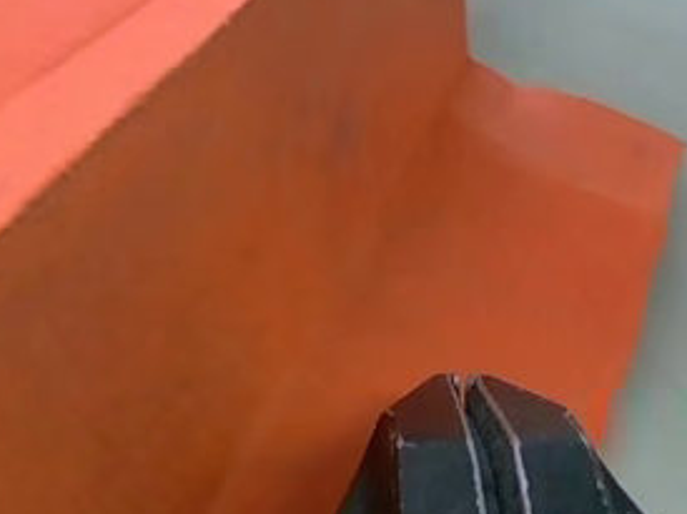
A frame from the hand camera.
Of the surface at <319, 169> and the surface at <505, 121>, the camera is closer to the surface at <319, 169>.
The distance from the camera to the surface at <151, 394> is 3.2 in.
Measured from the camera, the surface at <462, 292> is 4.5 in away.
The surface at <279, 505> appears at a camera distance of 3.5 in.
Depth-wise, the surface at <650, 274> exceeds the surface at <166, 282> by 1.8 in.
